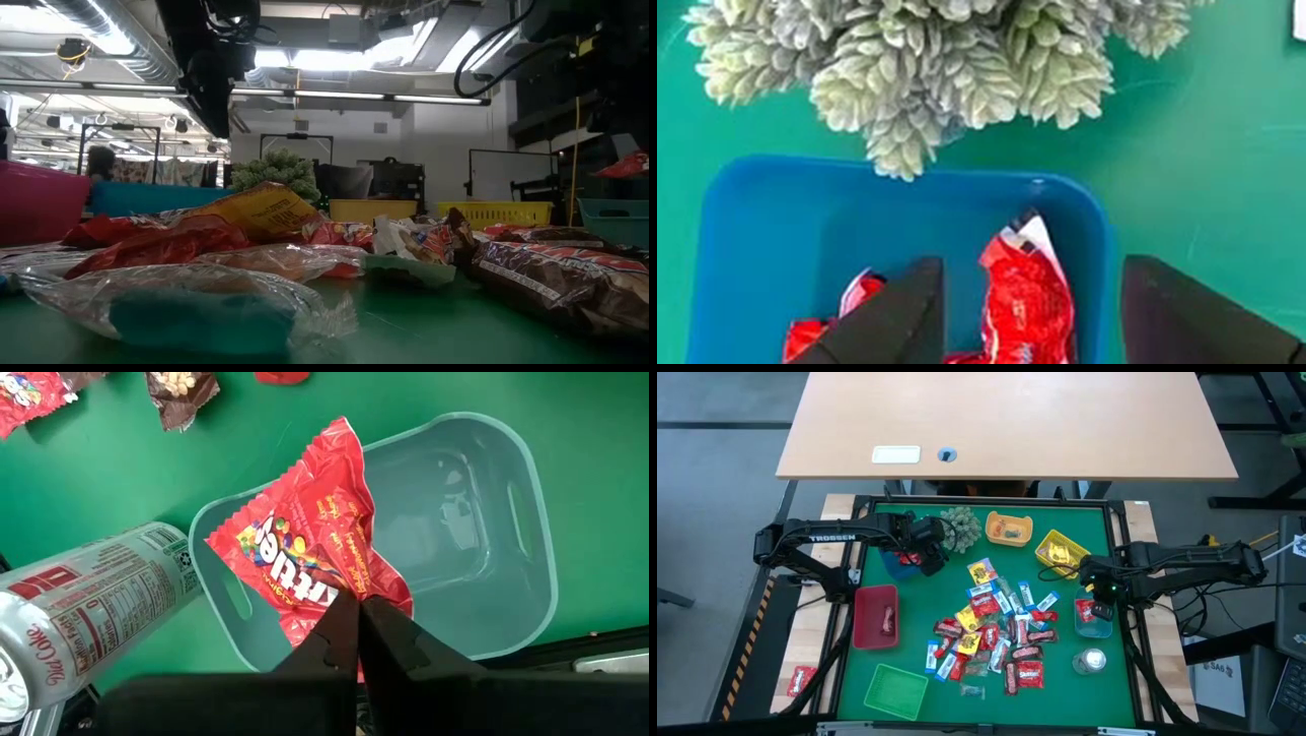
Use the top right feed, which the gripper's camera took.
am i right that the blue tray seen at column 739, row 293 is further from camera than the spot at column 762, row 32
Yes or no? Yes
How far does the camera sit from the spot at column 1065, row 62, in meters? 0.165 meters
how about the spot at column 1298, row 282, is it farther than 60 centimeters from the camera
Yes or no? No
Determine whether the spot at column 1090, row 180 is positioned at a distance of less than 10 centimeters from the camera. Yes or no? No
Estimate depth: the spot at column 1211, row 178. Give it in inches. 9.7 inches
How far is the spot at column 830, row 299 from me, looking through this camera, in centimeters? 27.1 centimeters
